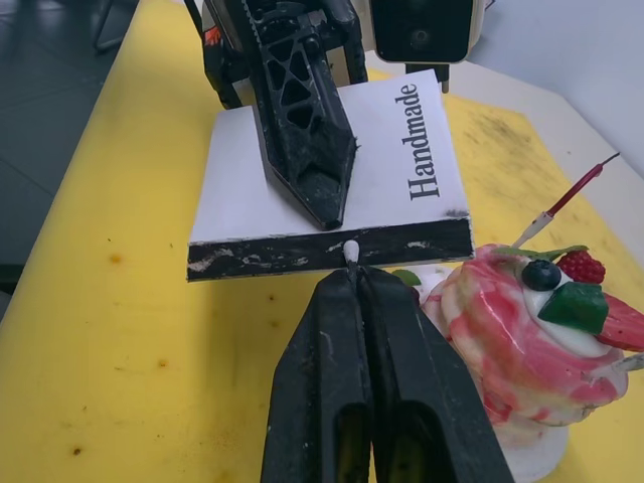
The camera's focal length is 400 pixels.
[INFO] nearer item, the spot at pixel <145, 285> vs the spot at pixel <625, 291>: spot at pixel <145, 285>
[INFO] nearer item, the matchbox @ <386, 166> vs the spot at pixel <582, 223>: matchbox @ <386, 166>
[INFO] nearer item, the spot at pixel <118, 256> vs the spot at pixel <287, 125>: spot at pixel <287, 125>
[INFO] nearer item, the spot at pixel <74, 207> vs the spot at pixel <250, 403>: spot at pixel <250, 403>
